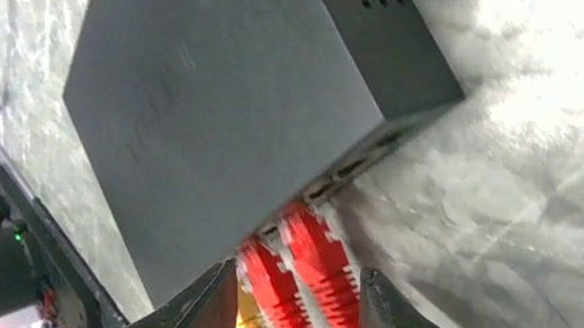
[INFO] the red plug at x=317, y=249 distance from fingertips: 0.9 centimetres.
